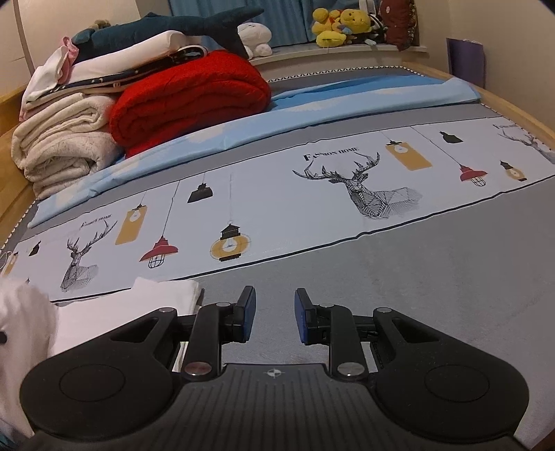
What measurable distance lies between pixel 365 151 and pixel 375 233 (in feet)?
0.80

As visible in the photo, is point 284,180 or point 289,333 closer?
point 289,333

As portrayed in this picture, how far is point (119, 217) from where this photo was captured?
0.55 meters

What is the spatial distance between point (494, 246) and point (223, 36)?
1.04 m

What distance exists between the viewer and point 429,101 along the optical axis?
64.6 cm

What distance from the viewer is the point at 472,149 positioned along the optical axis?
1.485 ft

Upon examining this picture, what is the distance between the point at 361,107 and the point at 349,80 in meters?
0.37

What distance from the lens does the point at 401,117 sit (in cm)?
62.1

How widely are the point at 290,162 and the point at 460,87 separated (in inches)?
29.95

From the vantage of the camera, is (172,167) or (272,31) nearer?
(172,167)

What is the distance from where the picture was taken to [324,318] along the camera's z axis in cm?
9.6

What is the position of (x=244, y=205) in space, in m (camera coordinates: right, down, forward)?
(-0.055, -0.051, 0.465)

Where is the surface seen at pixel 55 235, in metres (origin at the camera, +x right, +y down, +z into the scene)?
(-0.674, 0.005, 0.583)

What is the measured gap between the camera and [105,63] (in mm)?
661

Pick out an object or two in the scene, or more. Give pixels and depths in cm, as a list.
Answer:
- light-blue sheet [312, 107]: 71.2 cm
- red folded blanket [187, 100]: 71.8 cm
- grey bedspread [433, 278]: 27.5 cm

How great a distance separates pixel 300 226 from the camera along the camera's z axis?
15.52 inches

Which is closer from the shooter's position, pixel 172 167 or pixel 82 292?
pixel 82 292

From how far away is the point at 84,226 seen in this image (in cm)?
56.3
